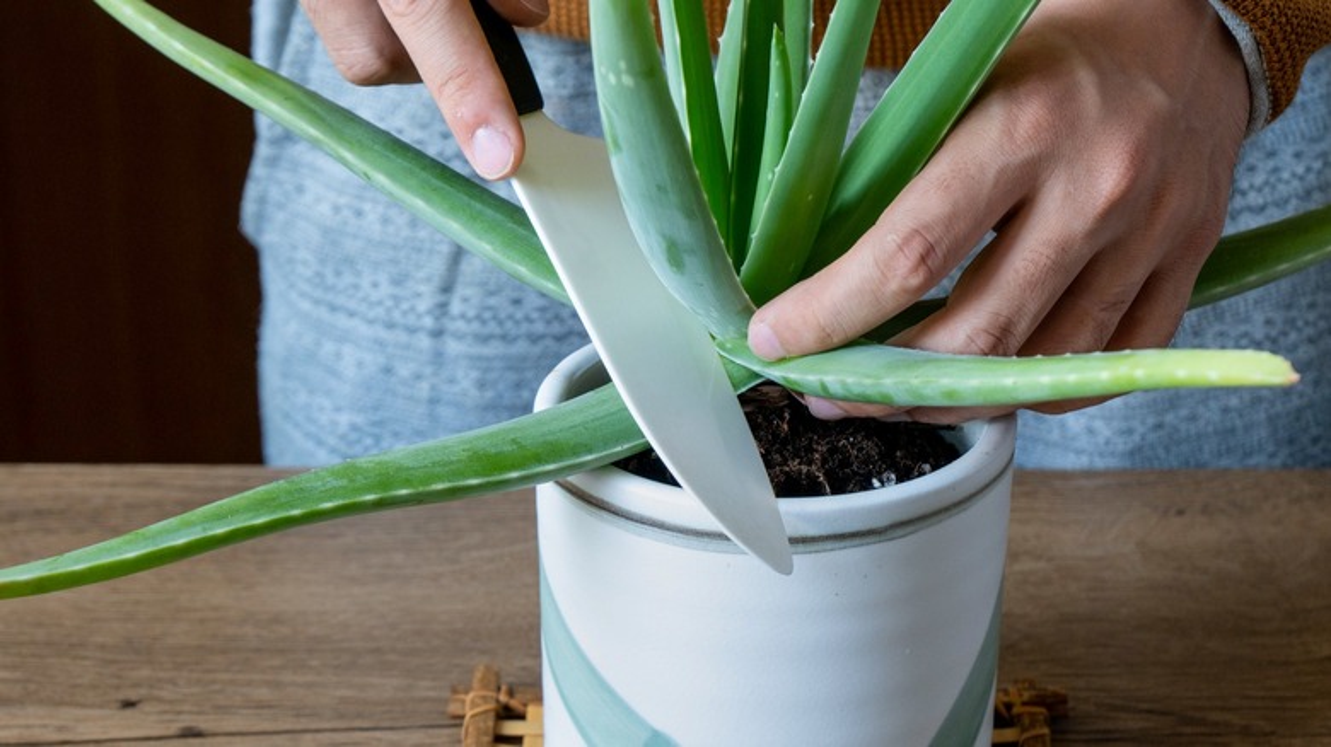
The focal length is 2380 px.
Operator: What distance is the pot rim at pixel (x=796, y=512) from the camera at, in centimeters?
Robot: 63.6
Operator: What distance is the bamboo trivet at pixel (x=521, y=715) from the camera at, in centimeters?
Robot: 83.8
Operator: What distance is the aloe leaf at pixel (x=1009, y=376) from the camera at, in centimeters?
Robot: 58.5
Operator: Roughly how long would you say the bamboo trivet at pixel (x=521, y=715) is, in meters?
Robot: 0.214
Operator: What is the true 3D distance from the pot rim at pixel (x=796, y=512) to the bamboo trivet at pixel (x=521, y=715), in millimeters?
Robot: 235
